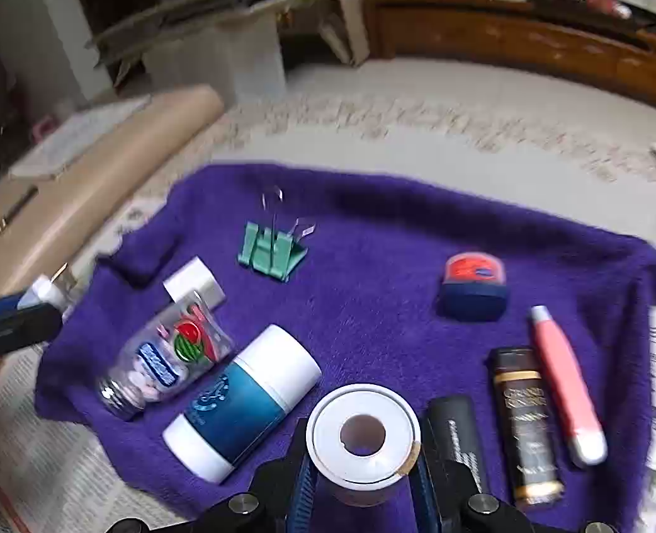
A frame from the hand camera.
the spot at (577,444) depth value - 12.9 cm
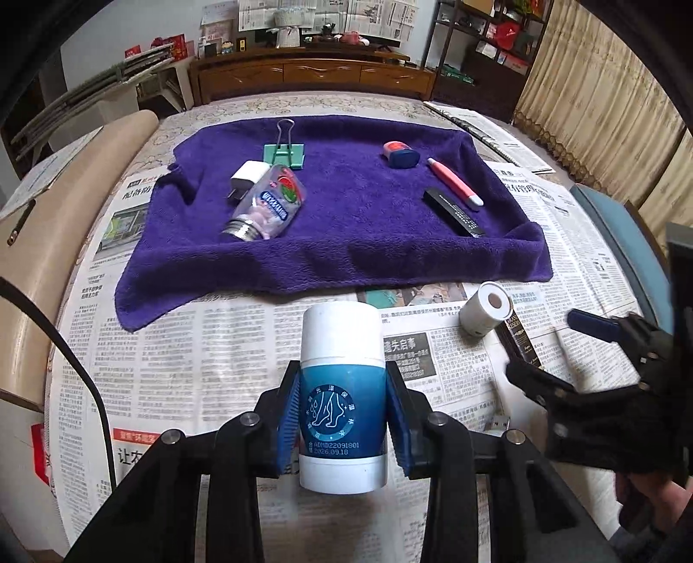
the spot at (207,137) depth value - 23.1 cm
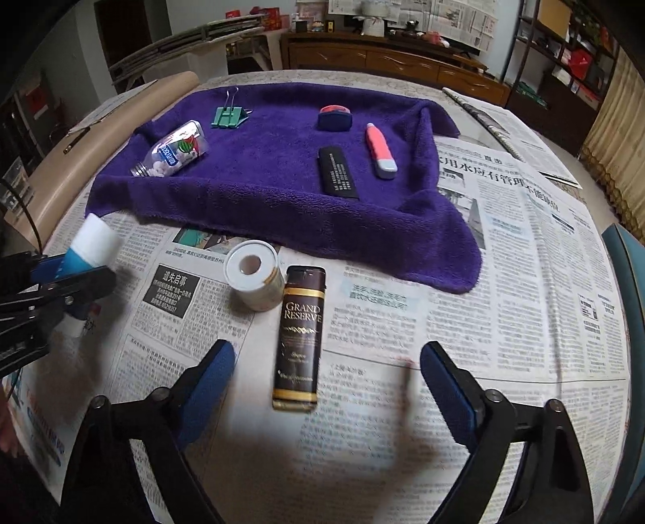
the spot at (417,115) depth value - 21.1 cm
